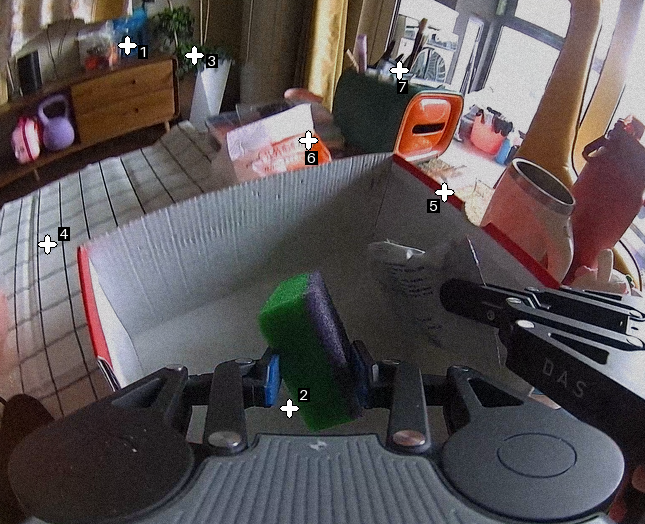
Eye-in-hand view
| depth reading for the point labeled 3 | 115.8 cm |
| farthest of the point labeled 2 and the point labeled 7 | the point labeled 7 |
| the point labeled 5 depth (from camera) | 25.0 cm |
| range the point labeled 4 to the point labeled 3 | 132.7 cm |
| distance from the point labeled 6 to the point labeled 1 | 156.8 cm |
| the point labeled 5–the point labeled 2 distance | 21.3 cm |
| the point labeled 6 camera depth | 34.9 cm |
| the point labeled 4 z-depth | 27.1 cm |
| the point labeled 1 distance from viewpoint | 109.3 cm |
